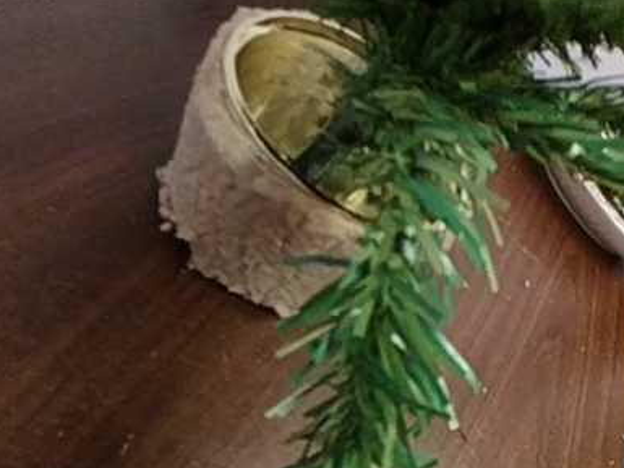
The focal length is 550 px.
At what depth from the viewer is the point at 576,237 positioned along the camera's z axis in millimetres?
409

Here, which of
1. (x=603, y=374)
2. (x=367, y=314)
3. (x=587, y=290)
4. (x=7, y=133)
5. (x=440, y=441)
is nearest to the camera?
(x=367, y=314)

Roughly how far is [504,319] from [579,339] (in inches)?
3.09

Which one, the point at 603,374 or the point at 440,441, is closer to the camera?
the point at 440,441

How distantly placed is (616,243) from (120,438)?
40.2cm

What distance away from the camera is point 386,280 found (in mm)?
89

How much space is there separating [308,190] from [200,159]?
0.04 meters

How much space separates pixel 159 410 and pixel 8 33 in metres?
0.18

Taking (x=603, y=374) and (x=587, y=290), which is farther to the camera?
(x=587, y=290)

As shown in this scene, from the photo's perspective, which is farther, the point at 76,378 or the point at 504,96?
the point at 76,378

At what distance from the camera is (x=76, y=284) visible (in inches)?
6.50

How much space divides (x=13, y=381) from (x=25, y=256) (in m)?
0.04

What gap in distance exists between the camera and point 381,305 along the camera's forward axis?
0.09m

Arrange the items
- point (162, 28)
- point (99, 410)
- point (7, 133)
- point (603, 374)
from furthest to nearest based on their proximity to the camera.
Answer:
point (603, 374), point (162, 28), point (7, 133), point (99, 410)

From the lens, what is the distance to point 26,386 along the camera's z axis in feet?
0.45

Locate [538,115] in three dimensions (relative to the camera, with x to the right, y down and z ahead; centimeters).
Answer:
(4.5, -2.4, 10.1)

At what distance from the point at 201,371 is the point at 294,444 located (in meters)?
0.04

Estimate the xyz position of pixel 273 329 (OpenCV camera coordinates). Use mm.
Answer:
(-14, 35, 196)

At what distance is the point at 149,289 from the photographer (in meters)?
0.18

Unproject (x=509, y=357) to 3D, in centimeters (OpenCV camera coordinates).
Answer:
(10.3, 6.3, 26.5)

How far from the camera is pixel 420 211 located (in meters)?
0.09

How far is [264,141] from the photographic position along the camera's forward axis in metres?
0.14

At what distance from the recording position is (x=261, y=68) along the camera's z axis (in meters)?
0.17
